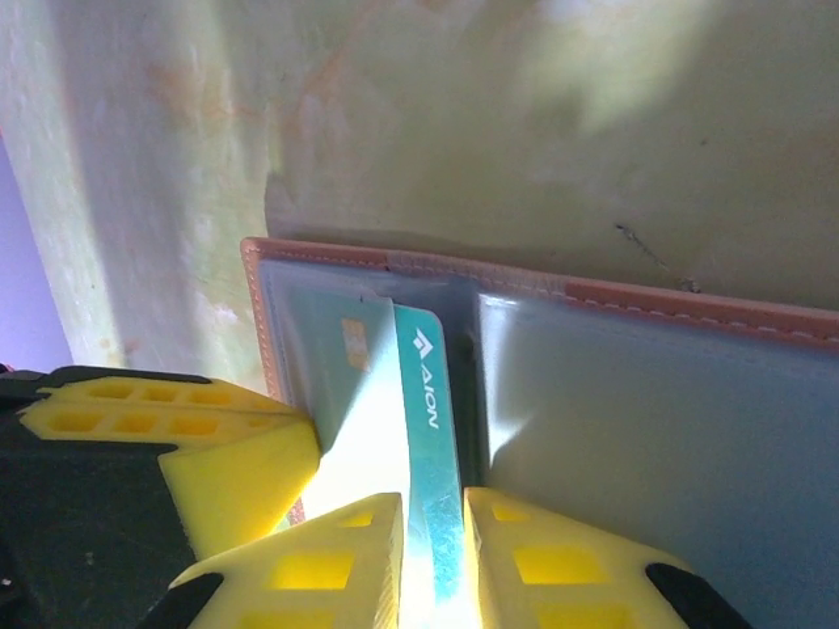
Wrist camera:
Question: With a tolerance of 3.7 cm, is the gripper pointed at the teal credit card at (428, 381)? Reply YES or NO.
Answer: YES.

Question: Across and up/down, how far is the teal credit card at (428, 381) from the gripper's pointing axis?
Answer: Left: 0.1 cm; up: 2.2 cm.

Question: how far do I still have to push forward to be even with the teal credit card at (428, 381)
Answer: 1.1 cm.

